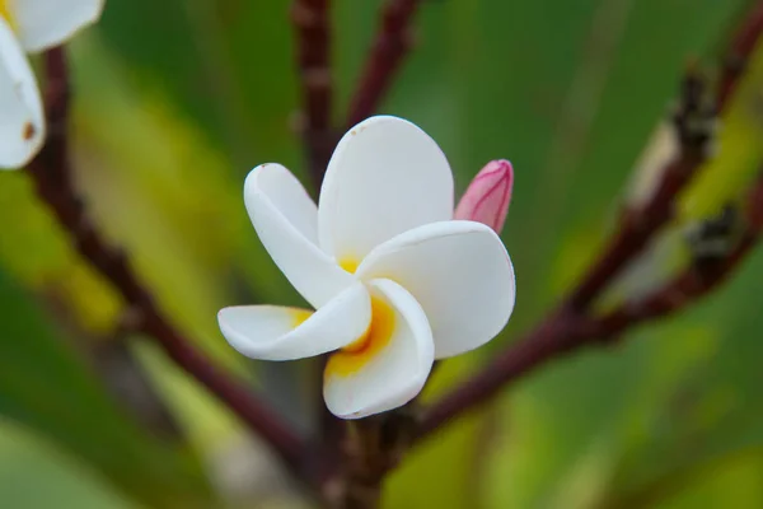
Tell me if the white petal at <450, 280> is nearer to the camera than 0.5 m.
yes
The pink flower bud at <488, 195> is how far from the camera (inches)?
about 13.4 in
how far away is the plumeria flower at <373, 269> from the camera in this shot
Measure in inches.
about 12.9 in
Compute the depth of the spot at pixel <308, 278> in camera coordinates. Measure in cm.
about 32.8 cm
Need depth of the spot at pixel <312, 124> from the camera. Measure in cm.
about 50.5 cm
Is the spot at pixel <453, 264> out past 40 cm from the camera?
no
